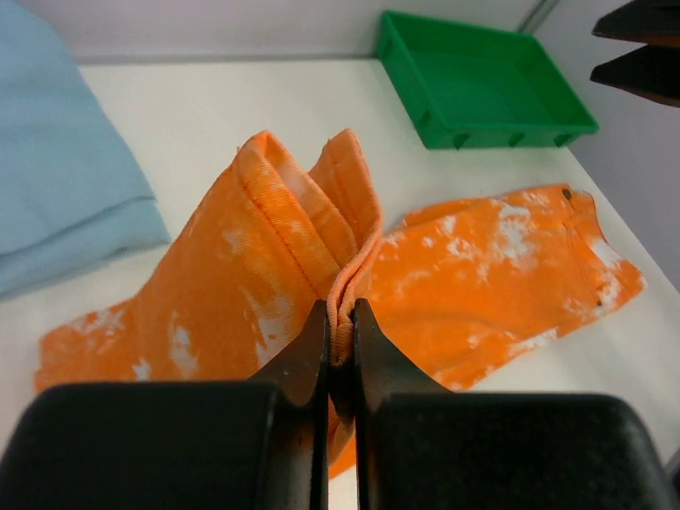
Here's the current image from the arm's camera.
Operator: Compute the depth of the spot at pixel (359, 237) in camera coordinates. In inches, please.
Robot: About 6.4 inches
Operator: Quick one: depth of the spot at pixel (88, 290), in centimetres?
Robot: About 35.9 centimetres
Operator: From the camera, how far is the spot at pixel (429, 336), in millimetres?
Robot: About 454 millimetres
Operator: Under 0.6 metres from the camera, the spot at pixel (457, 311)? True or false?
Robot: True
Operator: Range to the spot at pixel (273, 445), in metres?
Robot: About 0.037 metres
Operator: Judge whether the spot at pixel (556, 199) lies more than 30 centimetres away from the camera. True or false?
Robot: True
